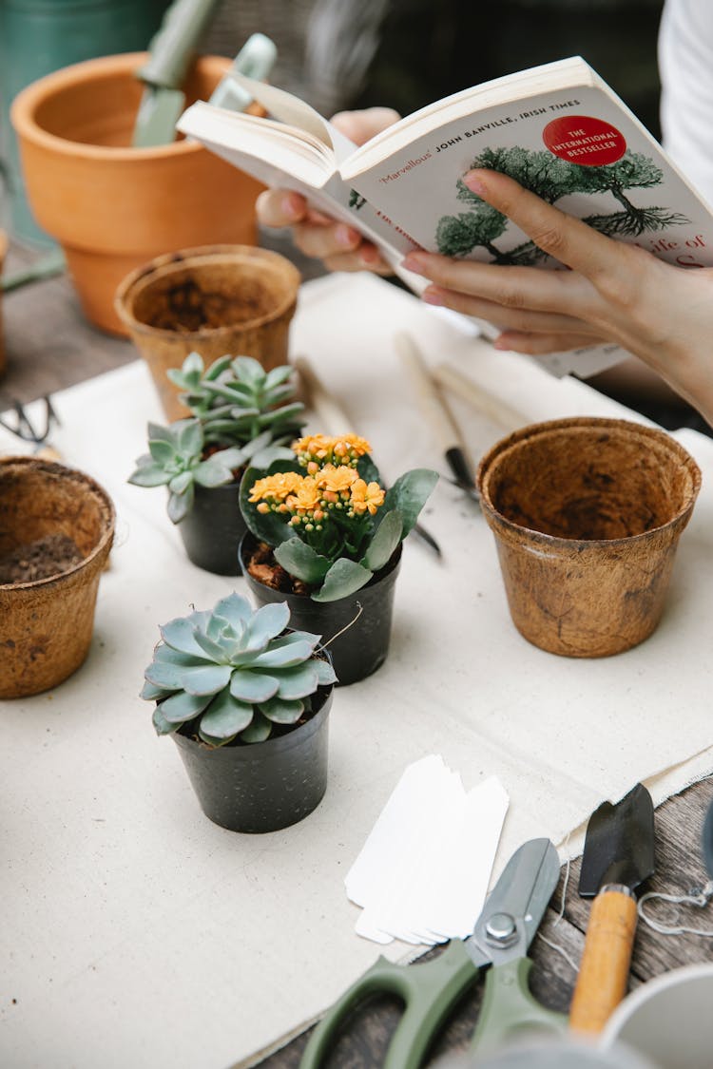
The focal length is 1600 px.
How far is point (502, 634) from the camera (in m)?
0.865
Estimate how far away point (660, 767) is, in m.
0.774
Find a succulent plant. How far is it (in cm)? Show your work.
Position in the image: (333, 513)
Edges: (240, 509), (418, 513)
Size in pixels = sqrt((418 - 240)**2 + (513 - 509)**2) = 178 px
Real size ~ 8.8 cm
Distance = focal length * real size / size in pixels = 1600 * 8.8 / 178 = 79.1 cm
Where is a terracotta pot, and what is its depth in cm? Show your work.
Position in the image: (122, 177)
Edges: (45, 78), (178, 247)
Size in pixels = sqrt((178 - 45)**2 + (247 - 78)**2) = 215 px
Real size ~ 14.8 cm
Distance = focal length * real size / size in pixels = 1600 * 14.8 / 215 = 110.1 cm
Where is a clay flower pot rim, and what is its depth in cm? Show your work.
Position in the image: (593, 427)
Edges: (475, 476), (701, 471)
Size in pixels = sqrt((701 - 475)**2 + (476 - 471)**2) = 226 px
Real size ~ 12.0 cm
Distance = focal length * real size / size in pixels = 1600 * 12.0 / 226 = 85.0 cm
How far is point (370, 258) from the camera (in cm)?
101.6
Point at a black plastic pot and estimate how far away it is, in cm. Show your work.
Position in the image: (262, 774)
Edges: (198, 797), (326, 753)
Size in pixels = sqrt((326 - 198)**2 + (797 - 753)**2) = 135 px
Real size ~ 6.3 cm
Distance = focal length * real size / size in pixels = 1600 * 6.3 / 135 = 74.7 cm
